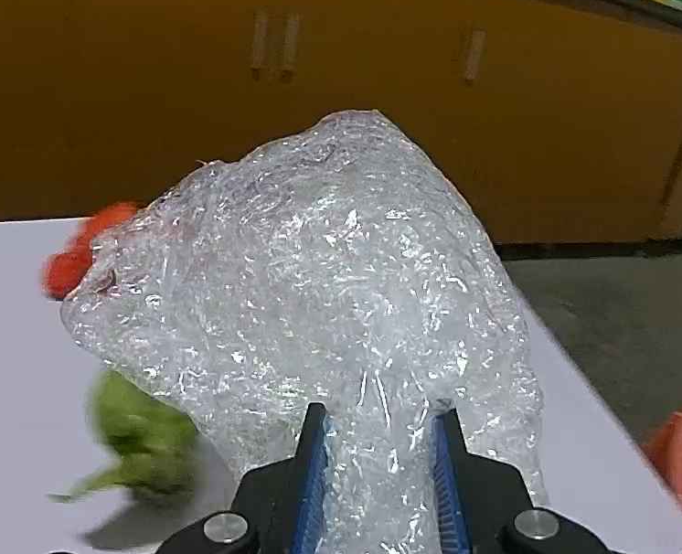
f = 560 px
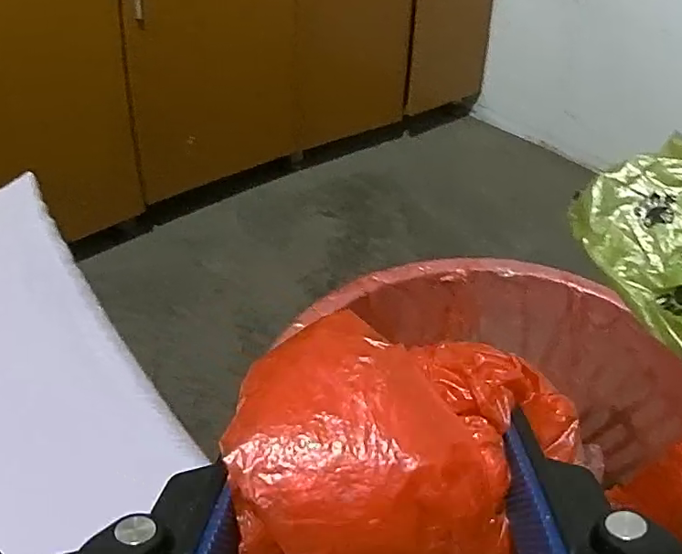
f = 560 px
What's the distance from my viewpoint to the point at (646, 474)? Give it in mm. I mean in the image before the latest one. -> Approx. 283 mm.
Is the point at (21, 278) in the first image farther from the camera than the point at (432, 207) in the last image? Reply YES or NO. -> NO.
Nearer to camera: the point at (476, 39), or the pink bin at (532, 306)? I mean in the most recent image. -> The pink bin at (532, 306).
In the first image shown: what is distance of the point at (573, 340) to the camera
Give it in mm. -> Approx. 1223 mm.
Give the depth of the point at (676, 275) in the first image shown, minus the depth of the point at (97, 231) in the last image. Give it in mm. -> 392 mm.
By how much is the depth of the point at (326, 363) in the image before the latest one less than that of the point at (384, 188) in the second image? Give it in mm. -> 1299 mm.
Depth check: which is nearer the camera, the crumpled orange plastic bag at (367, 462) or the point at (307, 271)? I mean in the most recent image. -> The crumpled orange plastic bag at (367, 462).
